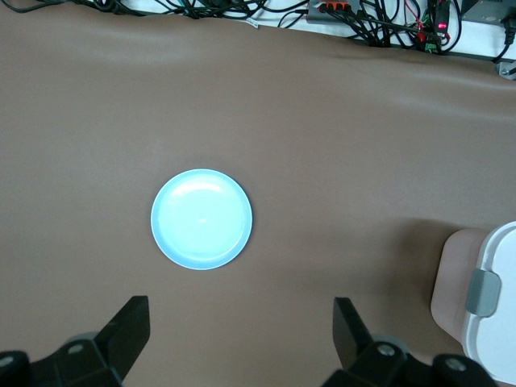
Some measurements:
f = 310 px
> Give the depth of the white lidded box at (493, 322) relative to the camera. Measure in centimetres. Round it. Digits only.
45
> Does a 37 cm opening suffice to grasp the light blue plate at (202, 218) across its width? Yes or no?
Yes.
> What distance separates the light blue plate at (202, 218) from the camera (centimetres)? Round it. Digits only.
59
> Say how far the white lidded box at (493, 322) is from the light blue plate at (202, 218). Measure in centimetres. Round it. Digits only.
49
